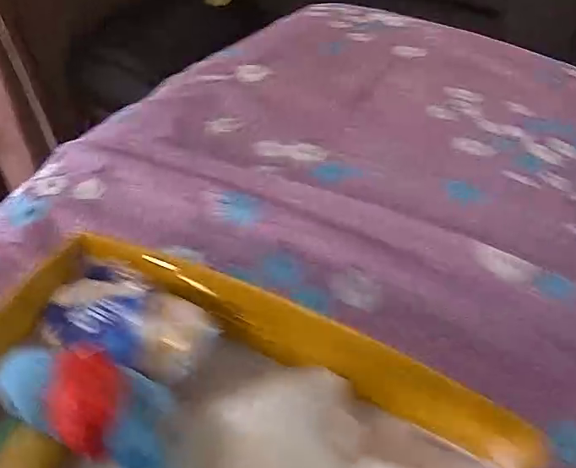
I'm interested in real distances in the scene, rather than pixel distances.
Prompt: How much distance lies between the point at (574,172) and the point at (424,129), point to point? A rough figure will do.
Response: about 121mm

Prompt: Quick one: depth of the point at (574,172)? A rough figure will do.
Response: about 355mm

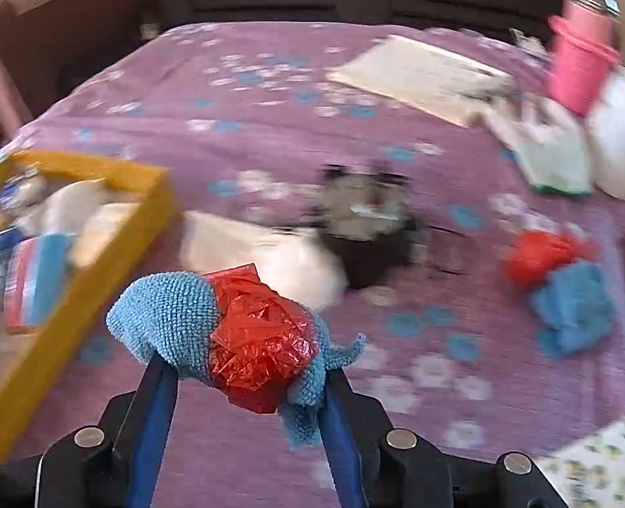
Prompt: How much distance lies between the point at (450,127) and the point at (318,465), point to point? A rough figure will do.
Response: about 347mm

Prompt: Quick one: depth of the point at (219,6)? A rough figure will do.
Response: about 1371mm

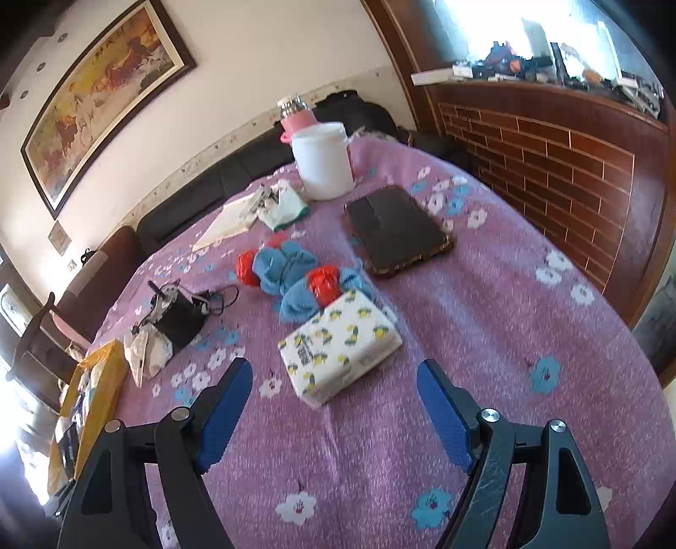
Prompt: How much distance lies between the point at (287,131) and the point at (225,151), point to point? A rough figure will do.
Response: about 1315mm

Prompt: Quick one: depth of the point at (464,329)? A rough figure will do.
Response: about 157mm

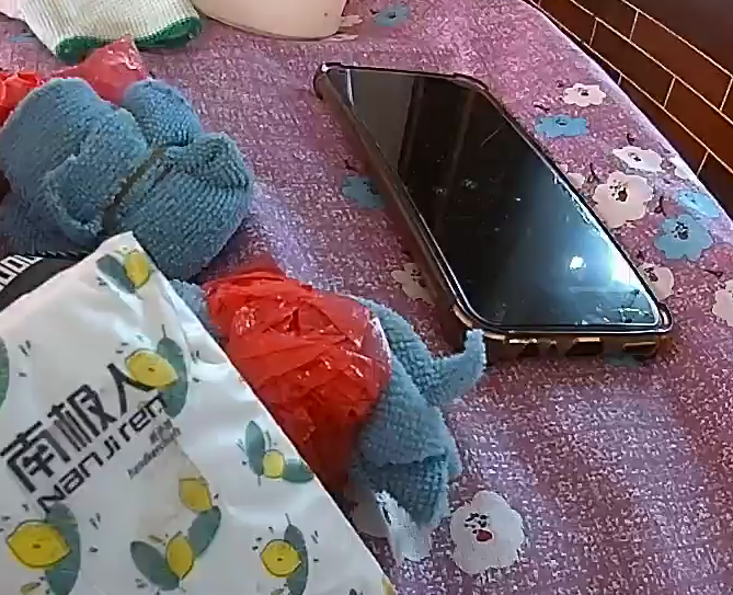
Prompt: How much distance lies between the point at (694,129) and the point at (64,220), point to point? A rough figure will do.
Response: about 866mm

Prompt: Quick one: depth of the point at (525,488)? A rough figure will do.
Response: about 143mm

